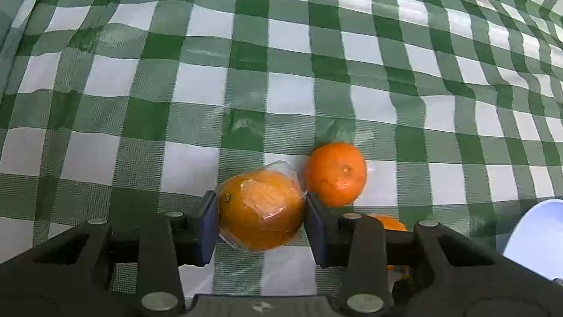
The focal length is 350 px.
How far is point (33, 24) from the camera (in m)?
0.23
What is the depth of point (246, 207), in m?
0.14
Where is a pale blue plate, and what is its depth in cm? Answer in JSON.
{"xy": [551, 235], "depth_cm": 21.6}
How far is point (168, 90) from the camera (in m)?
0.22
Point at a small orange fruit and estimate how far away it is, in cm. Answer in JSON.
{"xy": [335, 173], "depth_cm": 19.6}
